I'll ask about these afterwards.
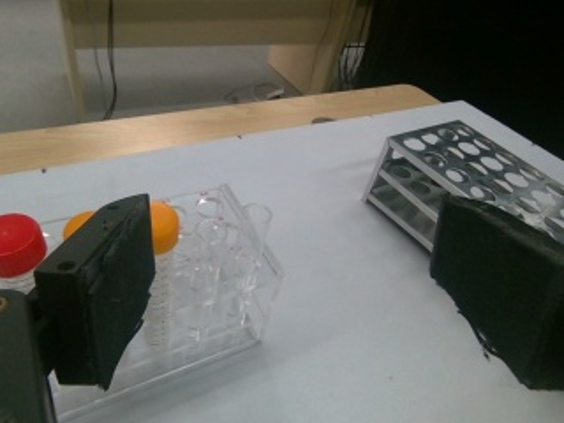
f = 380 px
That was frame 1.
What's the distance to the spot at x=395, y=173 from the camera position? 34.8 cm
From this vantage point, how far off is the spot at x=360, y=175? 41.6 cm
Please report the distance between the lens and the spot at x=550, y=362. 7.3 cm
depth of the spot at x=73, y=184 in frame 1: 32.2 cm
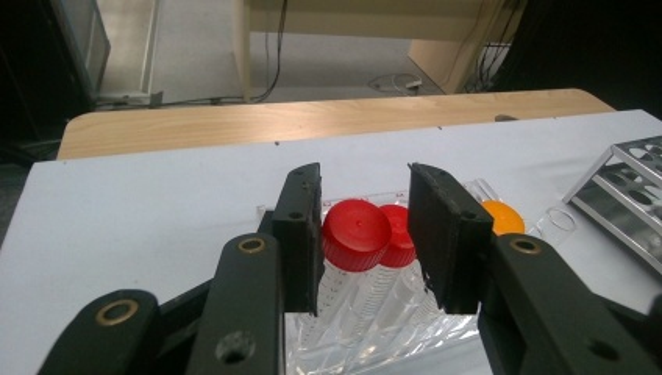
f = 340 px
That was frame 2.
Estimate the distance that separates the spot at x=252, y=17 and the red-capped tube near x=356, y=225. 145.6 cm
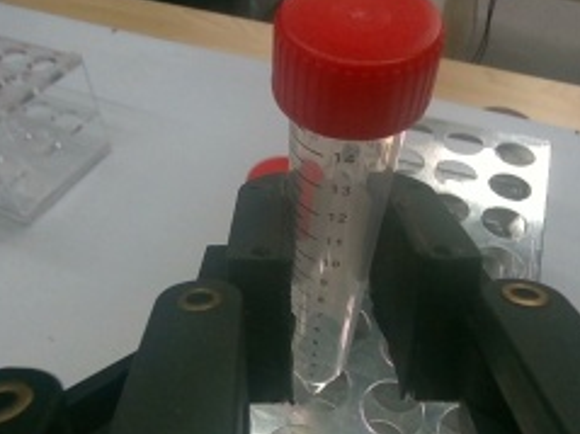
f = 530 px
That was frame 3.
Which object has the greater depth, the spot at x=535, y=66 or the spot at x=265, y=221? the spot at x=535, y=66
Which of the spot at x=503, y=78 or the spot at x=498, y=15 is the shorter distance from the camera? the spot at x=503, y=78
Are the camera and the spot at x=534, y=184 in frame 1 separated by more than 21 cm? yes
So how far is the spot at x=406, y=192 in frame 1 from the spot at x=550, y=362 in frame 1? 27.4 cm
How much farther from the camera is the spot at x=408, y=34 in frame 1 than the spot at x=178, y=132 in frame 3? 98.4 cm
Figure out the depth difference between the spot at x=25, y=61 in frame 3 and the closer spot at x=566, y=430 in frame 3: 26.0 cm
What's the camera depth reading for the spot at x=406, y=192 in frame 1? 33.7 cm
